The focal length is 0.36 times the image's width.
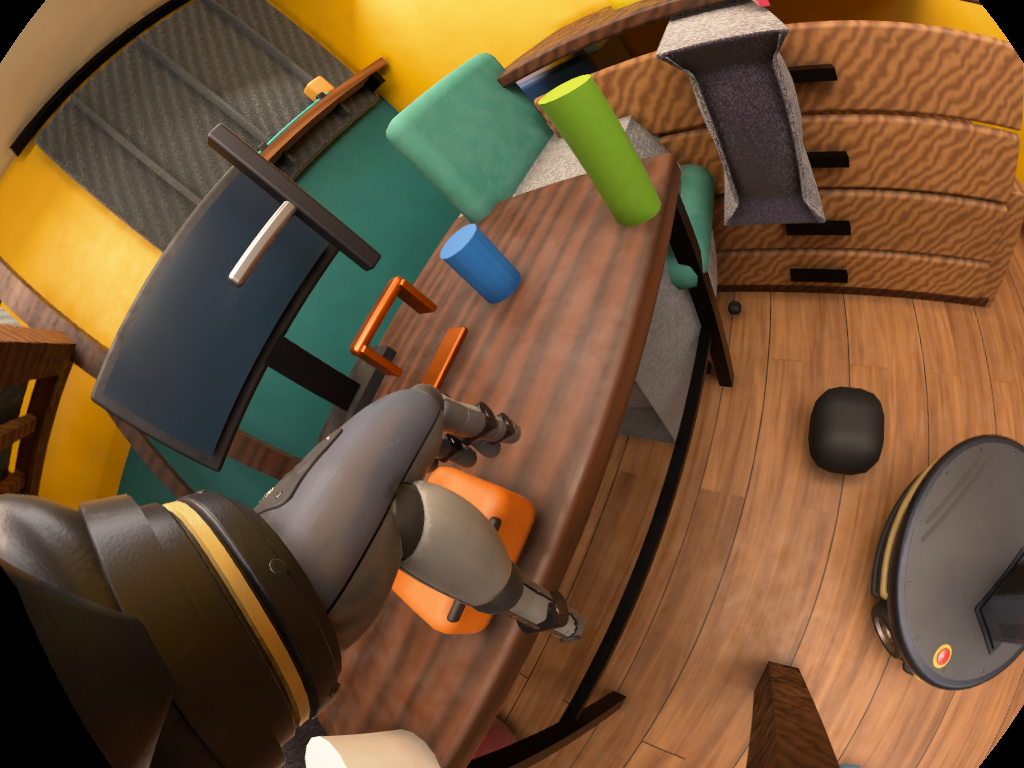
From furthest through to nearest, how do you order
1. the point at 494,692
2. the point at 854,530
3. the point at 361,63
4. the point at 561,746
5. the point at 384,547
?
the point at 361,63, the point at 854,530, the point at 561,746, the point at 494,692, the point at 384,547

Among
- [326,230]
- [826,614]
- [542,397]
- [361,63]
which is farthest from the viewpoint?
[361,63]

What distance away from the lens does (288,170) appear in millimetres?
1261

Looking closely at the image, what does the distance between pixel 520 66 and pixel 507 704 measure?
1.873 meters

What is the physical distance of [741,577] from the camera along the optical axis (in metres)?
0.724

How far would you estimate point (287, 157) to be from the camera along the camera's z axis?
3.948 feet

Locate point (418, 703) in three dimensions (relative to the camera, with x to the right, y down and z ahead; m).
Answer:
(-0.106, 0.362, 0.291)

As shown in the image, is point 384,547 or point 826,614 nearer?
point 384,547

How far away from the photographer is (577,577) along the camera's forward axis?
3.302 ft

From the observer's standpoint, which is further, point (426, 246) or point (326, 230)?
point (426, 246)

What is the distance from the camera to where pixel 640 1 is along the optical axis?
0.534 m

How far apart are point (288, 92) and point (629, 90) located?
5.383ft

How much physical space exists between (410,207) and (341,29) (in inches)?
47.31

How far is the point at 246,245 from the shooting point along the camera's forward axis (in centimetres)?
47.5

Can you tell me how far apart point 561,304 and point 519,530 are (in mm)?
292

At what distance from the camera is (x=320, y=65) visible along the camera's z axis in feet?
3.950

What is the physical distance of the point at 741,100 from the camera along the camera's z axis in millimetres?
348

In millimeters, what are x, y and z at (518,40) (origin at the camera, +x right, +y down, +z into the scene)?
(29, -1507, 1093)

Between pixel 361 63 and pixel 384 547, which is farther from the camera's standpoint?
pixel 361 63

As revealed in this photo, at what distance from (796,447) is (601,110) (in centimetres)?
96.1

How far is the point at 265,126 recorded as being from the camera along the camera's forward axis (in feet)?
3.666

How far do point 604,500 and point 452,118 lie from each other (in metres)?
1.142

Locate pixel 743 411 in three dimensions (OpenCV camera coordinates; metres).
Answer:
(0.694, 0.082, 0.939)
